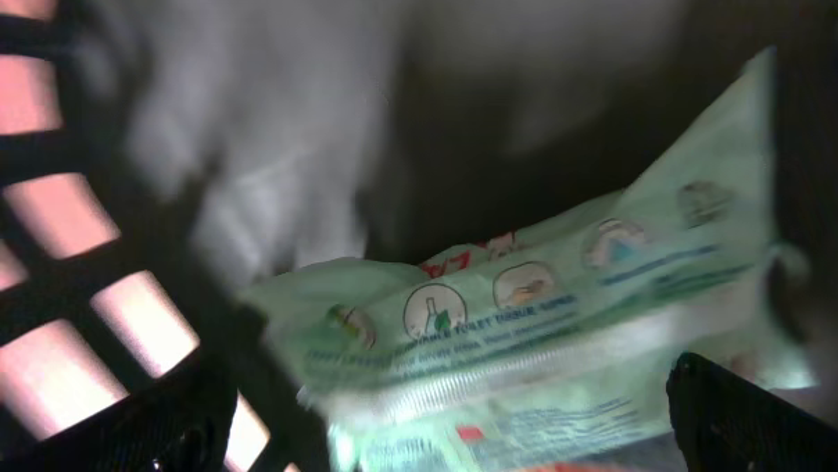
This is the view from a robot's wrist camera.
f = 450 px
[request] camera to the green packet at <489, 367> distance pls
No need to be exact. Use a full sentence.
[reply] The camera sees the green packet at <489, 367> at a depth of 94 mm.
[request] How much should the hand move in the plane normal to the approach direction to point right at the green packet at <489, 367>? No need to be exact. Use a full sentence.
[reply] You point straight at the green packet at <489, 367> after moving 10 mm right and 4 mm up.
